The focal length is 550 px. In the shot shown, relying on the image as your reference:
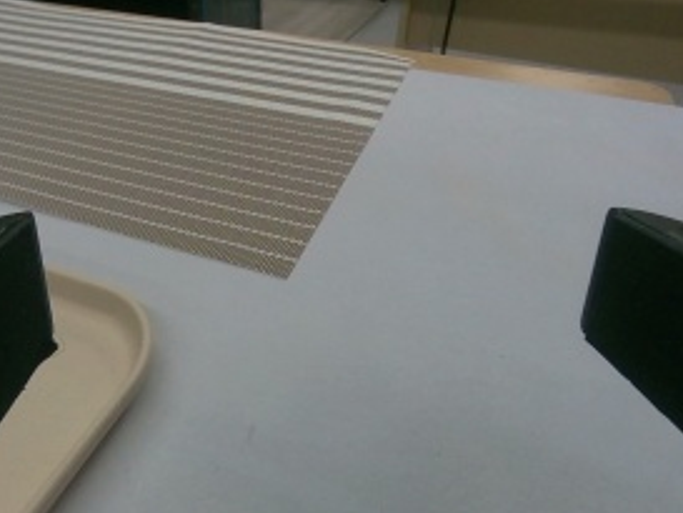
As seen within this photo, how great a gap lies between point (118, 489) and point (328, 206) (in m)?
0.162

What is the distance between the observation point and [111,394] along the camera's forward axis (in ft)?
0.574

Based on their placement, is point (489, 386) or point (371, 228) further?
point (371, 228)

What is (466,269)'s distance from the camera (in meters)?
0.244

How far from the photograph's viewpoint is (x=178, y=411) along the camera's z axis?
0.176 m

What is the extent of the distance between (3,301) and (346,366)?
13.9cm

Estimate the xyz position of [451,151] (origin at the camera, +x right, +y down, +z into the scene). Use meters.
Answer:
(0.063, -0.062, 0.326)

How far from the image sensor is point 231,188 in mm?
280

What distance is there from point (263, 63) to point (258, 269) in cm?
24.5

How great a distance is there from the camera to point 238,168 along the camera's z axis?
296mm

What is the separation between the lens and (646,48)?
139.9 centimetres

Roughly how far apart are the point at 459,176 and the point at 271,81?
169 millimetres

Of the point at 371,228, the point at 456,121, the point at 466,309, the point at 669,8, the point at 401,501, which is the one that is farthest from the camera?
the point at 669,8

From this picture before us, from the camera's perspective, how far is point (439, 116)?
0.361 meters

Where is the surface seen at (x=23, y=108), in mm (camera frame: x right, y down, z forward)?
(-212, -99, 337)

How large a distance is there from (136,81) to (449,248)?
0.266 metres

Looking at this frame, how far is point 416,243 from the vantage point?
0.255 m

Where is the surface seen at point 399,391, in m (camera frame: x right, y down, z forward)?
(0.019, 0.046, 0.191)

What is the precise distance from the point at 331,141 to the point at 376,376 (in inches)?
6.84

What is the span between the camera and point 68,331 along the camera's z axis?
0.631ft

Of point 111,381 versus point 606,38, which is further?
point 606,38

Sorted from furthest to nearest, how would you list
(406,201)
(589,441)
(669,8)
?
(669,8) > (406,201) > (589,441)

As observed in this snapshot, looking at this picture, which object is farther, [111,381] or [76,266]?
[76,266]
